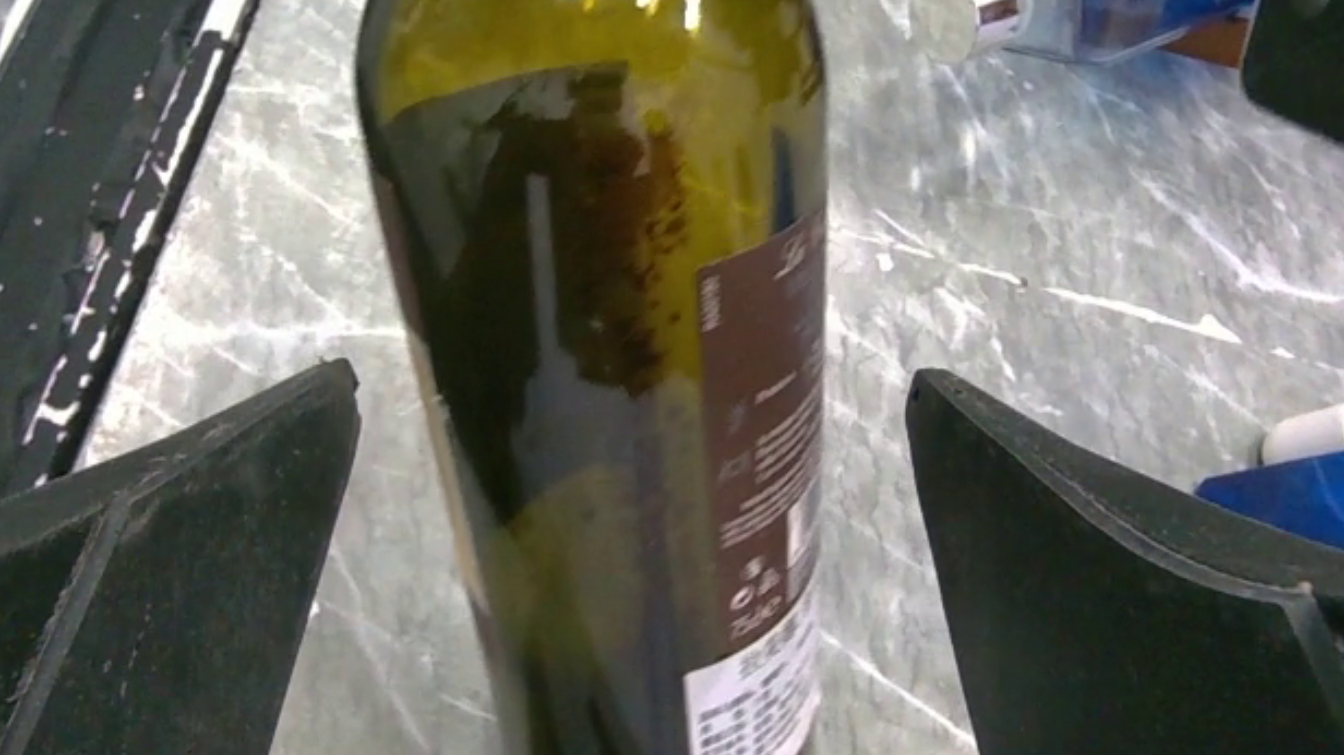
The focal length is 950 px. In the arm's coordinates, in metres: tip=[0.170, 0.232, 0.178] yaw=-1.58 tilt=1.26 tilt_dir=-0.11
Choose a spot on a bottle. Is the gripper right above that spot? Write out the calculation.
Bottle: at (590, 64)
Spot straight below the gripper: (626, 391)
Gap right in the image: about -0.015 m
Gap up in the image: about 0.032 m
Image right, in the arm's axes = (cos(yaw), sin(yaw)) = (cos(-1.58), sin(-1.58)) = (-0.009, -1.000)
Image up, in the arm's axes = (-sin(yaw), cos(yaw)) = (1.000, -0.009)
Move = gap right * image right + gap up * image up = -0.015 * (-0.009, -1.000) + 0.032 * (1.000, -0.009) = (0.032, 0.015) m
Goal = tip + move = (0.170, 0.232) + (0.032, 0.015) = (0.202, 0.247) m
Length of the move = sqrt(0.032^2 + 0.015^2) = 0.035 m
Lined up (within 0.02 m)? 0.035 >= 0.02, so no
